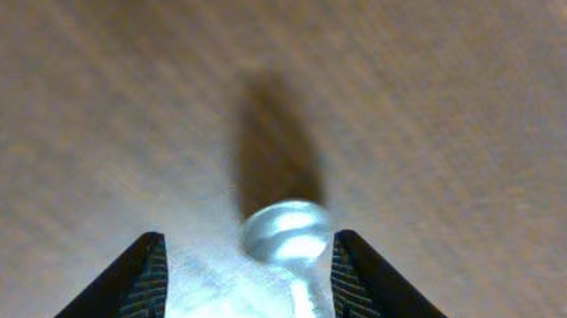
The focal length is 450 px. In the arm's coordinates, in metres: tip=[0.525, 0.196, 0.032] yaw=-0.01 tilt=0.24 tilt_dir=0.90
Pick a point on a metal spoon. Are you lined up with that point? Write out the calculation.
Metal spoon: pixel (286, 231)
Going straight down, the gripper lands at: (229, 173)
Offset right in the image ≈ 0.017 m
Offset up in the image ≈ -0.020 m
Image right, in the arm's axes = (cos(yaw), sin(yaw)) = (cos(-0.01), sin(-0.01)) = (1.000, -0.010)
Image up, in the arm's axes = (-sin(yaw), cos(yaw)) = (0.010, 1.000)
Move = offset right × image right + offset up × image up = 0.017 × (1.000, -0.010) + (-0.020) × (0.010, 1.000) = (0.017, -0.020) m
Target = tip + move = (0.525, 0.196) + (0.017, -0.020) = (0.542, 0.176) m
Distance to move = √(0.017² + (-0.020)²) = 0.026 m
Lined up (within 0.02 m)? 0.026 ≥ 0.02, so no
